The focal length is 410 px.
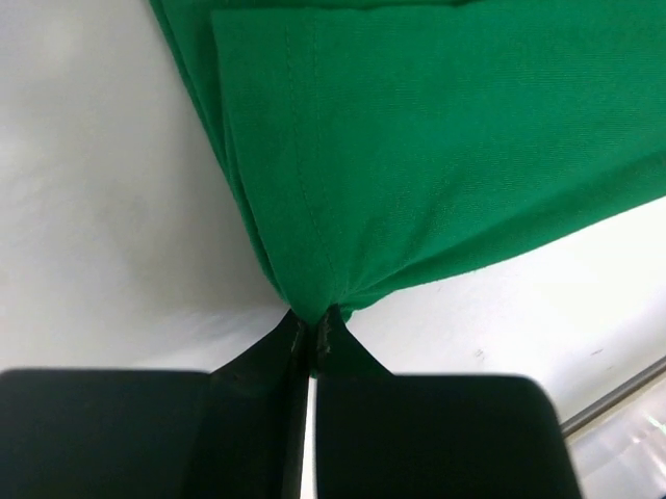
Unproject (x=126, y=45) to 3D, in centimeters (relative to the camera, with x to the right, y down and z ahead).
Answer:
(-4.6, -4.6, 8.9)

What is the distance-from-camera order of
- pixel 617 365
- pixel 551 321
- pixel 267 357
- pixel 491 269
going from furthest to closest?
pixel 617 365, pixel 551 321, pixel 491 269, pixel 267 357

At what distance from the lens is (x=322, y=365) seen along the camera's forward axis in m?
0.083

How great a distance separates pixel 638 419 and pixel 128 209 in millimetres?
483

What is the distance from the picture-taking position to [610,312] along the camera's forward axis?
256mm

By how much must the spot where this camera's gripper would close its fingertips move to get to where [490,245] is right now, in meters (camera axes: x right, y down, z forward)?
(0.070, -0.020, 0.016)

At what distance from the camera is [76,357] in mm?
126

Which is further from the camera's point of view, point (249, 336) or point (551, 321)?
point (551, 321)

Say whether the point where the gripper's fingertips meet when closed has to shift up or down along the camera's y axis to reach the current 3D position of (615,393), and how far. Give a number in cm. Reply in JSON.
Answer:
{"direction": "down", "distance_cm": 10.1}

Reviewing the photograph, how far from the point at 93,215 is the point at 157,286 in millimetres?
28

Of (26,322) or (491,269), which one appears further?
(491,269)

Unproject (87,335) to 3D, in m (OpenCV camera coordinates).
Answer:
(-0.075, 0.025, 0.123)

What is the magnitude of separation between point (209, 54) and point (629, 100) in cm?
14.9

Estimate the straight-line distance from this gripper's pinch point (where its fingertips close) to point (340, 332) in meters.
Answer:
0.046

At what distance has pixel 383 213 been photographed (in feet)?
0.449

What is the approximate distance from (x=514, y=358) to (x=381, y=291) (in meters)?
0.129

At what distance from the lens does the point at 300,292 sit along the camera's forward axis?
0.133 m

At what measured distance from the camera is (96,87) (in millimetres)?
91

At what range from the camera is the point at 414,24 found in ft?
0.361

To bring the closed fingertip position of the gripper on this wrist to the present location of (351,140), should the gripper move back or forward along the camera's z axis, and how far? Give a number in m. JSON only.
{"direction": "back", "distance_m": 0.027}

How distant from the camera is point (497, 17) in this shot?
118mm

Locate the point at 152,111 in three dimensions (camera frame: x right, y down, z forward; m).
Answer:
(-0.044, -0.034, 0.098)

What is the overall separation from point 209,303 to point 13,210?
5.8 centimetres

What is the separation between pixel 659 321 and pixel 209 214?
33.5 cm

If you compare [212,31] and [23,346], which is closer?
[212,31]

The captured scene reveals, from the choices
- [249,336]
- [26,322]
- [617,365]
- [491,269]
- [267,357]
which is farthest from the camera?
[617,365]

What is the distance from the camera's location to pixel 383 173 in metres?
0.131
